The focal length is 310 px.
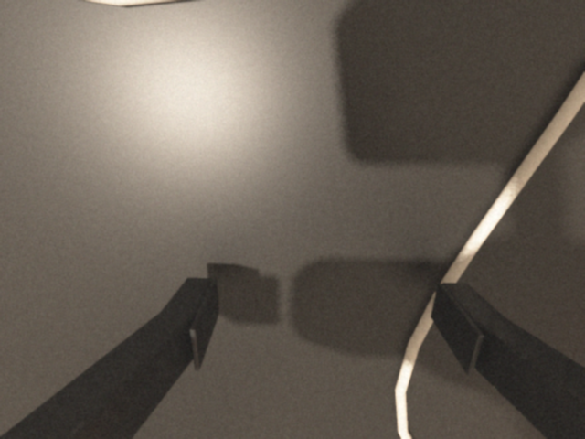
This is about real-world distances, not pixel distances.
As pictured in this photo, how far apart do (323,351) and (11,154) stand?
0.464ft

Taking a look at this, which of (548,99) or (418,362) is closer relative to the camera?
(548,99)

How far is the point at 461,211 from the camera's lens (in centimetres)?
11.3

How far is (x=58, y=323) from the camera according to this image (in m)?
0.134

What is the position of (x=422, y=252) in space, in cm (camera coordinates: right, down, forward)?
(5.0, 1.3, 11.9)

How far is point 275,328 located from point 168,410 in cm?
7.5

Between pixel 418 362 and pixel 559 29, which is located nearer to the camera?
pixel 559 29

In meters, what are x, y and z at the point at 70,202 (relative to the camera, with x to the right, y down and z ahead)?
(-0.081, -0.006, 0.113)

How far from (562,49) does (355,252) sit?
9.0cm

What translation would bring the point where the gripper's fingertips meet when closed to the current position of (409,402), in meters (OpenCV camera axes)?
(0.044, 0.060, 0.037)

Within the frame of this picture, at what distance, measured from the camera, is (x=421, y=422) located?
0.155 m

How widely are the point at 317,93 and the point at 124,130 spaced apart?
0.214 feet

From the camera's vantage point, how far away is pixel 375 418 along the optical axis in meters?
0.154

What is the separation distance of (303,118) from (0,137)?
103mm

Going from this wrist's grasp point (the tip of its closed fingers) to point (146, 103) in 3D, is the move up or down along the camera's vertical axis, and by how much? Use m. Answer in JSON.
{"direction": "up", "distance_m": 0.066}

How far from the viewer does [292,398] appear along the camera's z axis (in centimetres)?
15.0

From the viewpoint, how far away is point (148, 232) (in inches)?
4.62

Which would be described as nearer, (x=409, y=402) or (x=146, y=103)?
(x=146, y=103)

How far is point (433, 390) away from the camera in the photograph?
147mm

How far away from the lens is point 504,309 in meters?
0.128

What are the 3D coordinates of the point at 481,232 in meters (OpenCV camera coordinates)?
(0.068, 0.005, 0.111)

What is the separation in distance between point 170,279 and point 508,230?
0.433ft

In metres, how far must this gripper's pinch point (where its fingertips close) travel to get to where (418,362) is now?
0.063

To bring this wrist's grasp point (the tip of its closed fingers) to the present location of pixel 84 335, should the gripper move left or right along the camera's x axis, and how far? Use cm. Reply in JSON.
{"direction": "left", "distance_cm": 10.4}

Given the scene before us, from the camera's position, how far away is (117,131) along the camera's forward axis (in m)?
0.104
